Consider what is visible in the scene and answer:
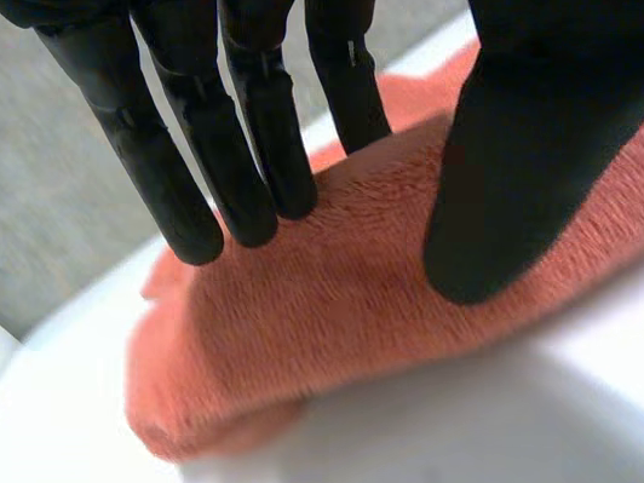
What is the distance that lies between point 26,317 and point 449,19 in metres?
0.711

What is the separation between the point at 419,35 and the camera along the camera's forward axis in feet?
2.265

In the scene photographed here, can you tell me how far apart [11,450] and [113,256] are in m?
0.330

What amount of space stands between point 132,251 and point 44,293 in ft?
0.403

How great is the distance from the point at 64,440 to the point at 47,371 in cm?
15.9

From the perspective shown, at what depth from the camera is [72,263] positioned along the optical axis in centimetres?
61.9

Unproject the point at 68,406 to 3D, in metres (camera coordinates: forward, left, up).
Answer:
(0.343, 0.186, -0.121)

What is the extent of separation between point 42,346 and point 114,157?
24.1 cm

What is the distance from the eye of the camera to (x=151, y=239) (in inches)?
25.10

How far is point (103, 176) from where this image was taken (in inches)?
23.86

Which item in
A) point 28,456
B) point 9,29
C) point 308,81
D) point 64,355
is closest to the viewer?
point 28,456

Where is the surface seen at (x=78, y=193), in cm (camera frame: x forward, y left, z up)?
(60.2, 30.6, 6.0)

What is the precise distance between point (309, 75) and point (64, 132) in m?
0.316

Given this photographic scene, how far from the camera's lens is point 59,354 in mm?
458

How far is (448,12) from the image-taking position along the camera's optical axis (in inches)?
27.38

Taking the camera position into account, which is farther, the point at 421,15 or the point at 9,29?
the point at 421,15

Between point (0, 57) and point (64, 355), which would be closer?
point (64, 355)

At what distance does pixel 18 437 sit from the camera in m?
0.345

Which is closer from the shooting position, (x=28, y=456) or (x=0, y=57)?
(x=28, y=456)

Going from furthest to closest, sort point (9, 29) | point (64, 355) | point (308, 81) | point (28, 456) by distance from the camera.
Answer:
point (308, 81)
point (9, 29)
point (64, 355)
point (28, 456)

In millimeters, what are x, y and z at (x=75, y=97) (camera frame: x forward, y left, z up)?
(577, 293, 171)

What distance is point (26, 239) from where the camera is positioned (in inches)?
23.45

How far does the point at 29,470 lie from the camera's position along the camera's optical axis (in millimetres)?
294
